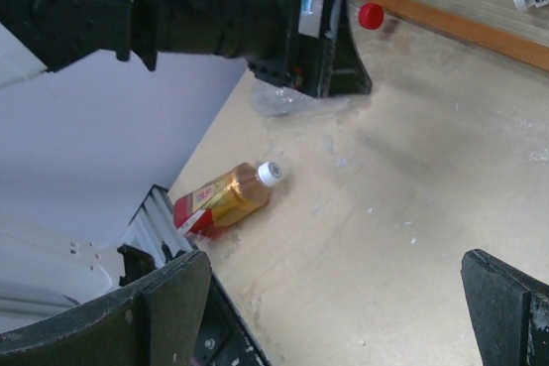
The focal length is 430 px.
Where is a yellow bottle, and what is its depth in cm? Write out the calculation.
Pixel: (233, 195)
Edges: (217, 178), (240, 219)
Span in the image = sqrt((240 - 217)^2 + (219 - 178)^2) = 47 px
Physical span: about 6.6 cm
Depth = focal length * physical span / span in the image = 430 * 6.6 / 47 = 60.4 cm
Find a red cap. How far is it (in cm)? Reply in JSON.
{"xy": [370, 17], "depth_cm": 54.5}
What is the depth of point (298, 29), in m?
0.36
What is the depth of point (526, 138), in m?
0.42
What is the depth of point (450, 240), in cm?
43.4
